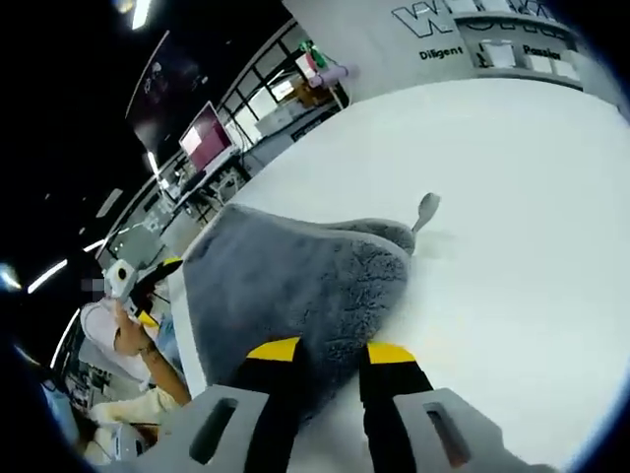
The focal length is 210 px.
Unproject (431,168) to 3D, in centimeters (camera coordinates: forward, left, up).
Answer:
(22.2, -12.8, 9.6)

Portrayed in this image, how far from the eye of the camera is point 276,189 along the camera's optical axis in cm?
45.0

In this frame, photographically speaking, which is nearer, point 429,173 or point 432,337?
point 432,337

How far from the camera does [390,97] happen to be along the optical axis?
710mm

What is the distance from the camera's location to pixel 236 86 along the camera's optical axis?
3562mm

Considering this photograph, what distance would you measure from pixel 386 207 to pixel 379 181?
0.06 metres

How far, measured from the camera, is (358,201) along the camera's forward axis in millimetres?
248

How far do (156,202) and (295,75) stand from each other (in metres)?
4.97

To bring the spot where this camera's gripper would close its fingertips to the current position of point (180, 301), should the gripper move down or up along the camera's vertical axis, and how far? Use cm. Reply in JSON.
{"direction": "down", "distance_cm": 5.4}

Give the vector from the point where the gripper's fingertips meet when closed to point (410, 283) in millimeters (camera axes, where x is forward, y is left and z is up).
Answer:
(15, -49, 28)

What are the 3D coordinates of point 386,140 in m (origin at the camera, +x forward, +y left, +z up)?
(0.350, -0.111, 0.201)

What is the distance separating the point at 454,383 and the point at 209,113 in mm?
966

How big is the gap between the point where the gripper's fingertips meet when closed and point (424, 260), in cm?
8.0

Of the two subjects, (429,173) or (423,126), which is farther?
(423,126)

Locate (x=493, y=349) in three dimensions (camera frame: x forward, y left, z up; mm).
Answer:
(80, -95, -59)

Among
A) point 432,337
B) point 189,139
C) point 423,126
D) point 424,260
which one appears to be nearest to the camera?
point 432,337

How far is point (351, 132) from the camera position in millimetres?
496

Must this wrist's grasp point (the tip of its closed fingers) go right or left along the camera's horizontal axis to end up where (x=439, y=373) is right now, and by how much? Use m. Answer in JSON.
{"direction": "right", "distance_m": 0.052}

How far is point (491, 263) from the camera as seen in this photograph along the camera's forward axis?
114mm

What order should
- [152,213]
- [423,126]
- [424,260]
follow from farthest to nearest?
1. [152,213]
2. [423,126]
3. [424,260]

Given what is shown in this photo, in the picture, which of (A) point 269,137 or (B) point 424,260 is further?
(A) point 269,137

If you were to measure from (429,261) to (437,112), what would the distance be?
40.3 cm

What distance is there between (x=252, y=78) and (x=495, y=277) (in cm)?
523.6

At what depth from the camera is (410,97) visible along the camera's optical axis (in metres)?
0.56

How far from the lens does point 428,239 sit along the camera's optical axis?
6.24 inches

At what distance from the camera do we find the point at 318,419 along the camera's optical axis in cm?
10.1

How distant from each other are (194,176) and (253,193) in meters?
0.27
